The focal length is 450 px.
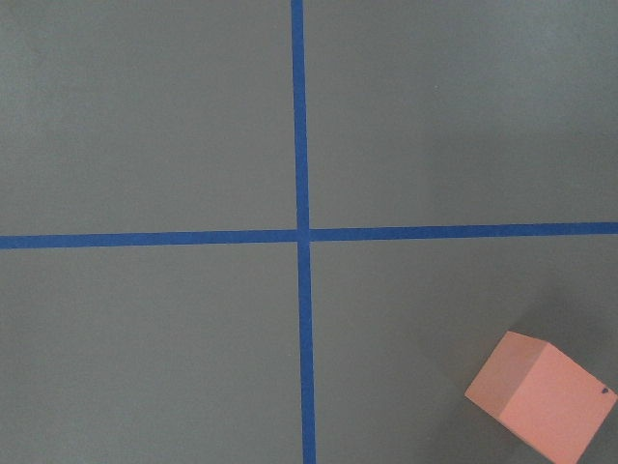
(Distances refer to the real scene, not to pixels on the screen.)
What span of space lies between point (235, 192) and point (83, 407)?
20.4 cm

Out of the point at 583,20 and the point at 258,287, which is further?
the point at 583,20

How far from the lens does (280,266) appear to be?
35.9cm

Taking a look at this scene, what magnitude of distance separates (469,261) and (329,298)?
118 millimetres

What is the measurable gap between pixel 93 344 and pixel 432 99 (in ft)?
1.105

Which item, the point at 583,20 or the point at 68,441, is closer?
the point at 68,441

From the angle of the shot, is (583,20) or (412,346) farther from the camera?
(583,20)

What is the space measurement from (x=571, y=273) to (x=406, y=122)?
0.184 metres

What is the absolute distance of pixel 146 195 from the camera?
35.9 centimetres

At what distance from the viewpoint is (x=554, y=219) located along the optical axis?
370 mm

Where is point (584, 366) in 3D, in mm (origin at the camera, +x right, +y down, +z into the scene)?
(224, 108, 363)

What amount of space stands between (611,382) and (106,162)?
44.6 centimetres

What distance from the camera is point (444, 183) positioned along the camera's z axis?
1.211 feet

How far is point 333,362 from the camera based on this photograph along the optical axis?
0.355 meters

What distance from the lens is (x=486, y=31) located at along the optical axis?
0.380 m

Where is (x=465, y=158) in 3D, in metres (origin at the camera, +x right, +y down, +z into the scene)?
(0.130, -0.063, 0.371)

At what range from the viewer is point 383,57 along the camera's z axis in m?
0.374

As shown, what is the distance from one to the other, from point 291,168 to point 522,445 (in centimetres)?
28.9

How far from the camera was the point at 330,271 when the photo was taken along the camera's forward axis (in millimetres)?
360

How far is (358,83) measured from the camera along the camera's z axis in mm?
372

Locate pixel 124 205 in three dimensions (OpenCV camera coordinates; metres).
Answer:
(-0.148, -0.023, 0.358)
